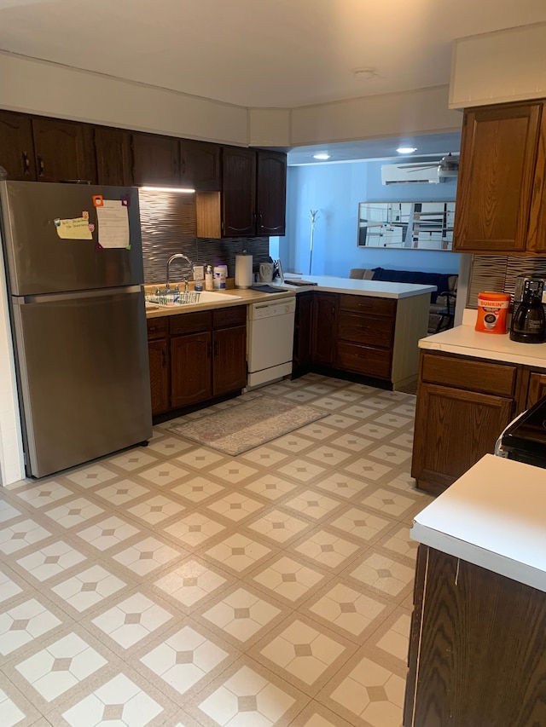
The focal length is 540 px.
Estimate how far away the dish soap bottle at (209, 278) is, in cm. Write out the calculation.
Endpoints: (208, 265), (209, 291)
Actual span: about 23.1 cm
Apparent span = sqrt((209 - 208)^2 + (291 - 265)^2) = 26 px
Distance from the camera = focal length * actual span / apparent span = 540 * 23.1 / 26 = 479.8 cm
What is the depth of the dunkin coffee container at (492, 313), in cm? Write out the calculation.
Endpoints: (492, 291), (492, 334)
Actual span: about 23.6 cm
Apparent span = 334 - 291 = 43 px
Distance from the camera = focal length * actual span / apparent span = 540 * 23.6 / 43 = 296.4 cm
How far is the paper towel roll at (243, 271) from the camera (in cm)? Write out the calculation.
Endpoints: (244, 254), (243, 289)
Actual span: about 32.6 cm
Apparent span = sqrt((244 - 243)^2 + (289 - 254)^2) = 35 px
Distance from the camera = focal length * actual span / apparent span = 540 * 32.6 / 35 = 503.0 cm
